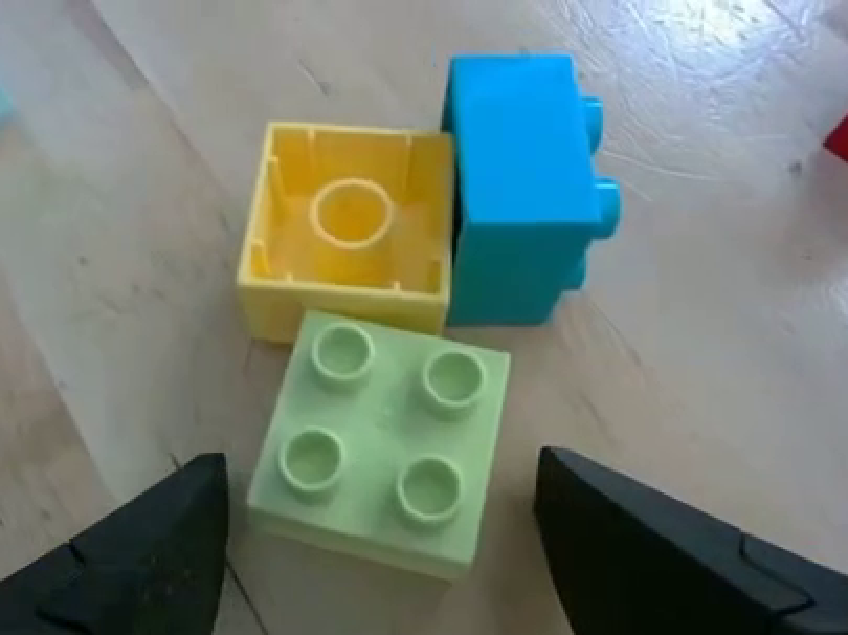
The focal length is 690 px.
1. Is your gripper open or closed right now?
Your gripper is open, with a wide gap between its two fingers.
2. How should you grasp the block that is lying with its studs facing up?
Grip it by opposite flat sides.
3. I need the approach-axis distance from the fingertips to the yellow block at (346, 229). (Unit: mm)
Roughly 19 millimeters ahead of the tips.
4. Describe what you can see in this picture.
Three toy building blocks, one yellow, one blue and one pale green, sit close together on a scuffed wooden surface in front of two black gripper fingers, with a bit of something red at the right edge.
